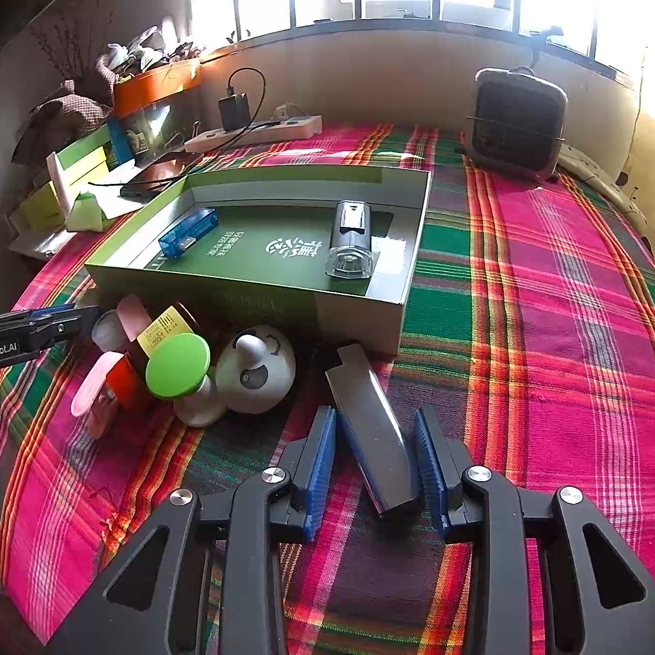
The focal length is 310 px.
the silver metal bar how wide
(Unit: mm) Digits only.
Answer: 20
